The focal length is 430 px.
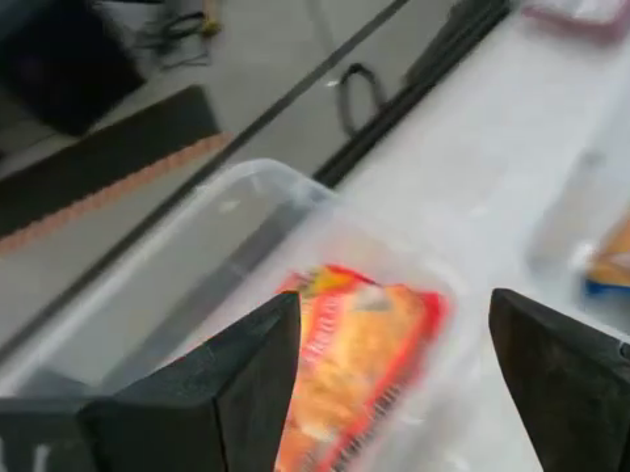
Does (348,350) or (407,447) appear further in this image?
(407,447)

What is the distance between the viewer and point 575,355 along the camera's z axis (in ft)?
0.22

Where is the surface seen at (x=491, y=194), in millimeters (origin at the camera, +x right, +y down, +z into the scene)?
(167, -39, 387)

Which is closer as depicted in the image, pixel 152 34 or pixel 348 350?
pixel 348 350

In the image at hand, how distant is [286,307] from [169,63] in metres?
2.54

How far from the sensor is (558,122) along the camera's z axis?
407 millimetres

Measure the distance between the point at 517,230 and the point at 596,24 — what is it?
275mm

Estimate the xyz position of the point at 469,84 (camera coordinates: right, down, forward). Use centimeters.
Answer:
(17.6, -17.3, 47.0)

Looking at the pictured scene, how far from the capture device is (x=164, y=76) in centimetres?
229.8

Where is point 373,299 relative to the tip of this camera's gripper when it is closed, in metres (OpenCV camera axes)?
(0.014, 0.017, 0.141)

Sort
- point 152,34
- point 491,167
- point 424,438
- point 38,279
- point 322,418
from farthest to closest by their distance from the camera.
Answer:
point 152,34 → point 38,279 → point 491,167 → point 424,438 → point 322,418

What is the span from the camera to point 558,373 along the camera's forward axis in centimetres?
7.1

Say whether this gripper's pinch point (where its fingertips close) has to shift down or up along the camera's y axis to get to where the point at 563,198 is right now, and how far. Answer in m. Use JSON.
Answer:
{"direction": "up", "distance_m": 0.054}

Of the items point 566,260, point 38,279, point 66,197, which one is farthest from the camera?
point 66,197

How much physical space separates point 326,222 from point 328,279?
0.15 meters

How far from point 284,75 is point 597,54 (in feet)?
5.75

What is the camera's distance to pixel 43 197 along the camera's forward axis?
1985 millimetres

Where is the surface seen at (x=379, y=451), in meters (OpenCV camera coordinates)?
(0.047, 0.155, 0.299)

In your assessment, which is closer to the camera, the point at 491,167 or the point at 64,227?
the point at 491,167

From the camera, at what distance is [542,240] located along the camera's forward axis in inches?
13.70

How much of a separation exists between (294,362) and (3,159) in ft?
8.67

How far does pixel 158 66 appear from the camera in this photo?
7.703 feet

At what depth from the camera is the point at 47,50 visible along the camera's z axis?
198.0 centimetres

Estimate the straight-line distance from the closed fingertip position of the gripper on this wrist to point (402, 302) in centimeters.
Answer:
14.3

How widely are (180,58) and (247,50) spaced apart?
15.23 inches

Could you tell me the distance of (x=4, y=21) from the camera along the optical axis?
6.078 feet

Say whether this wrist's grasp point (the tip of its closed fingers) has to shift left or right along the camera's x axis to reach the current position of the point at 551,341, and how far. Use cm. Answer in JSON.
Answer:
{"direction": "right", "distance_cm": 2.2}
